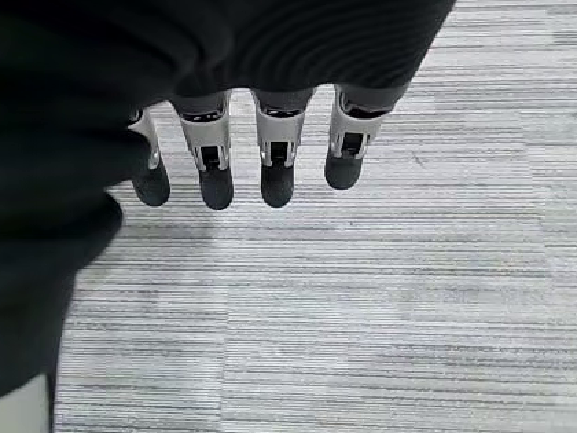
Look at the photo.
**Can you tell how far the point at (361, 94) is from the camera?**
119 millimetres

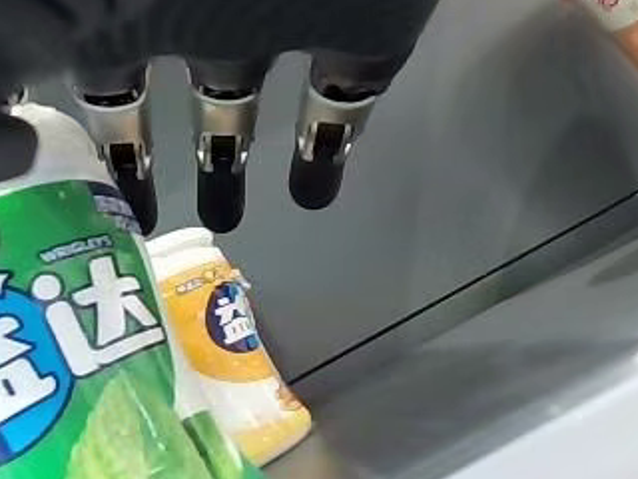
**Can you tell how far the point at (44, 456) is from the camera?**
87 millimetres

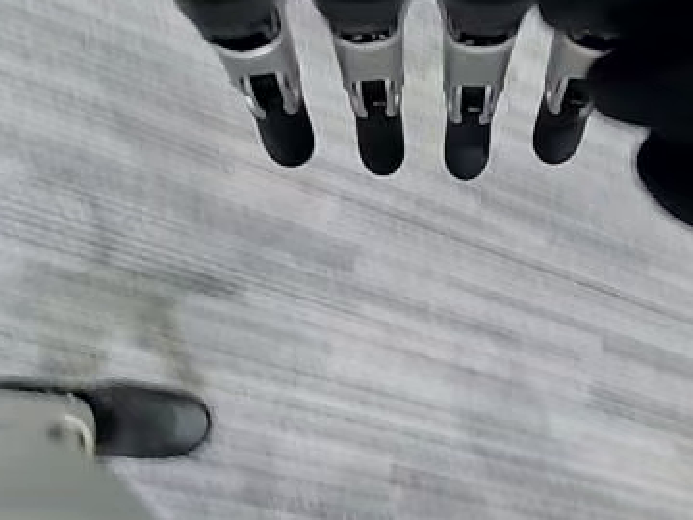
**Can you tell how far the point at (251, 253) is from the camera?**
628 millimetres

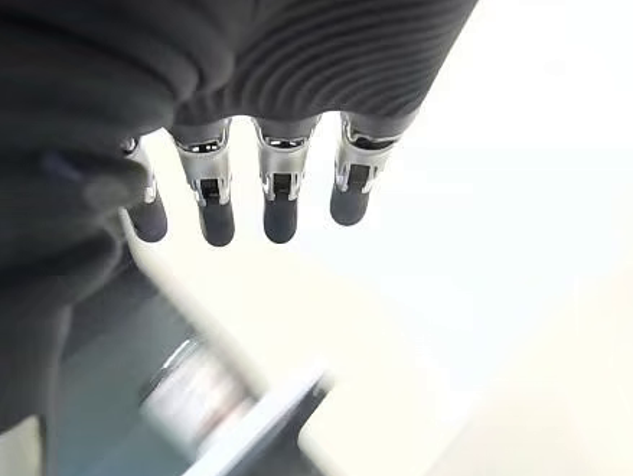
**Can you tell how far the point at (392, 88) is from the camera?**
82 millimetres

